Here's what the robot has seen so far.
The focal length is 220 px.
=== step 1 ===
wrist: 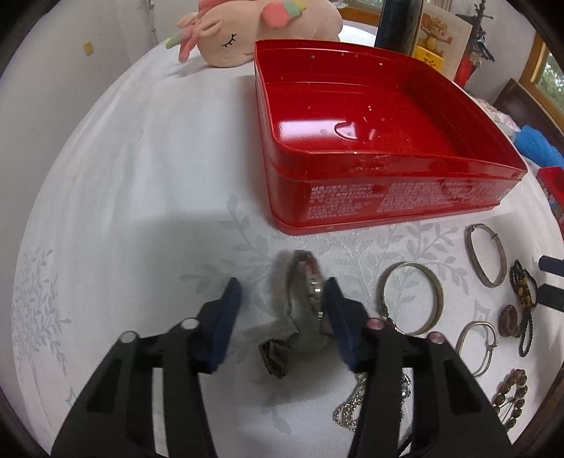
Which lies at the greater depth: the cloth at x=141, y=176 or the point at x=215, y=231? The cloth at x=141, y=176 is the farther one.
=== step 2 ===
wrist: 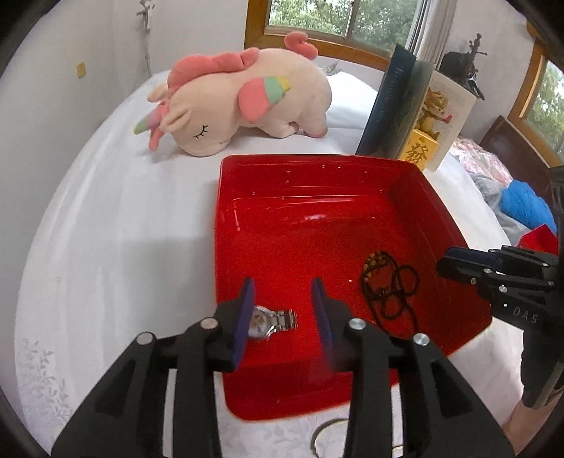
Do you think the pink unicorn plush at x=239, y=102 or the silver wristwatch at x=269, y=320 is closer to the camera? Pretty sure it's the silver wristwatch.
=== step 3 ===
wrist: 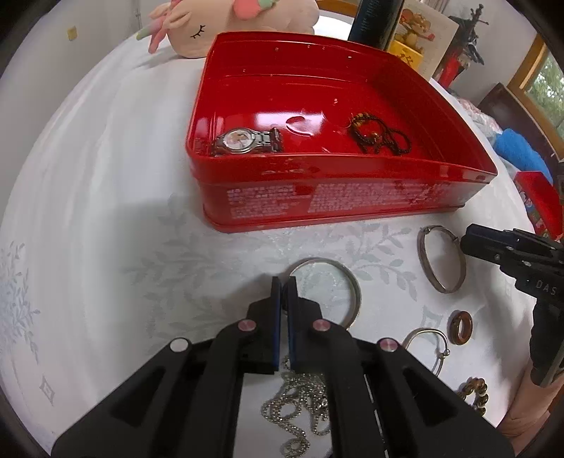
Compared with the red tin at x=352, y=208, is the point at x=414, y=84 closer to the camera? no
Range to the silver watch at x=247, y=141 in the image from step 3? That's 0.155 m.
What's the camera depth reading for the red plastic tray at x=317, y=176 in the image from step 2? 0.249 m or so.
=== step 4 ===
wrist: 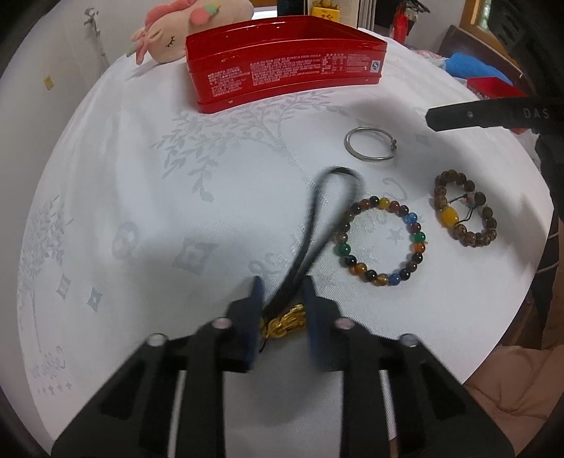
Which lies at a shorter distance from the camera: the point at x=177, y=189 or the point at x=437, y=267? Should be the point at x=437, y=267.
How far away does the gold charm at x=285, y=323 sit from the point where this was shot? Around 0.111 m.
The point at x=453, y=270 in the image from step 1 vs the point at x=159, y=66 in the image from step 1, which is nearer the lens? The point at x=453, y=270 in the image from step 1 is in front.
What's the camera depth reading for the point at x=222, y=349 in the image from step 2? Maybe 0.068 m.
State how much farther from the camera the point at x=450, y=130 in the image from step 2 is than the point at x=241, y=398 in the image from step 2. It's 0.143 m deeper.
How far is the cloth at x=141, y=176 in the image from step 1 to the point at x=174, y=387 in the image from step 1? approx 0.182 m
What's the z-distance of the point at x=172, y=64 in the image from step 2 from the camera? Somewhere near 1.049 m.
